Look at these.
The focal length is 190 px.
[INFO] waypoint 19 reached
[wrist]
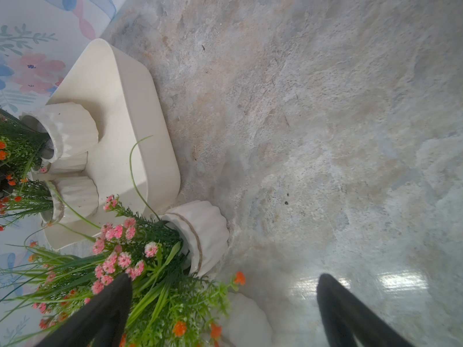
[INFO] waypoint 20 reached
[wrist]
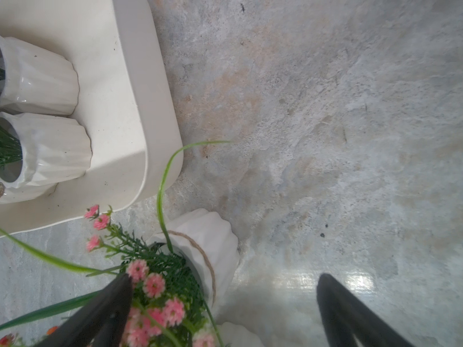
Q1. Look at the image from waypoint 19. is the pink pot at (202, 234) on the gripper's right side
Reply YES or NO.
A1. NO

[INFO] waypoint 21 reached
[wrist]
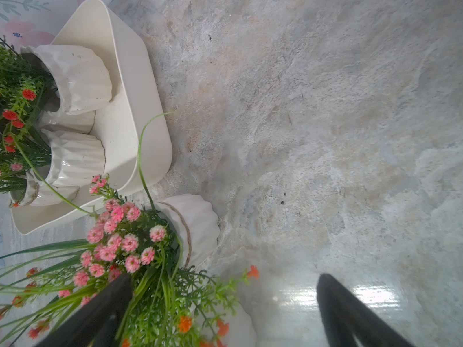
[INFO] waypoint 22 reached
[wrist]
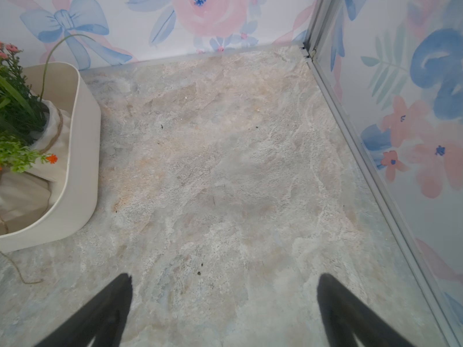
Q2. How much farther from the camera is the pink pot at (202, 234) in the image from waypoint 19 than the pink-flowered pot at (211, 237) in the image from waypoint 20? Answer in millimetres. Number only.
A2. 68

